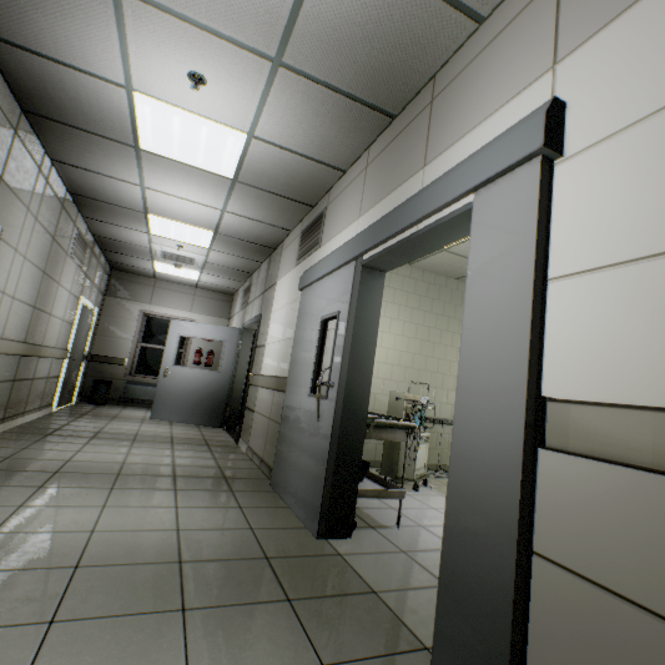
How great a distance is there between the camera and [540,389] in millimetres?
1459

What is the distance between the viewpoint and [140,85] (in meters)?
3.33

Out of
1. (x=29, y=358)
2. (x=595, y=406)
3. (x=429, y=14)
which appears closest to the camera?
(x=595, y=406)

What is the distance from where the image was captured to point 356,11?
233cm

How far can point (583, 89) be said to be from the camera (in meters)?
1.52

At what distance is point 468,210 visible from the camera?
6.71 ft

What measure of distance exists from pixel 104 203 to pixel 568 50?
6250 millimetres

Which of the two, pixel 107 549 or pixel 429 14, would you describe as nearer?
pixel 429 14

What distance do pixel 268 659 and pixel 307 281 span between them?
3196mm

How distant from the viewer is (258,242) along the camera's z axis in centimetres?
668

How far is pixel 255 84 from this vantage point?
121 inches

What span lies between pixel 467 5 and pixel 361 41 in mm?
679

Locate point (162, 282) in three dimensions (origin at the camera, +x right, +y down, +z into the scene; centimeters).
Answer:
(-444, -134, 1088)

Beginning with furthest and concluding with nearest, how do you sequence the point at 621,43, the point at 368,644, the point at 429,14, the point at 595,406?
the point at 429,14, the point at 368,644, the point at 621,43, the point at 595,406

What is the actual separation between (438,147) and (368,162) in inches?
47.6

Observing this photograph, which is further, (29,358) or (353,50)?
(29,358)

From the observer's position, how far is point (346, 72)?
2.80 m

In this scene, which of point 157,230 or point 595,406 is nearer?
point 595,406

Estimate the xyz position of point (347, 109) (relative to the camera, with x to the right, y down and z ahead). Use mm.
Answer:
(130, -1797, 3166)

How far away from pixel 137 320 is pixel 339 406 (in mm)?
9058

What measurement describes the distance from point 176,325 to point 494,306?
7.86m

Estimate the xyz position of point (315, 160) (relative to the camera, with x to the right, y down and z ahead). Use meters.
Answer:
(-0.16, -1.74, 4.00)

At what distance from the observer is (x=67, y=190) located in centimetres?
581
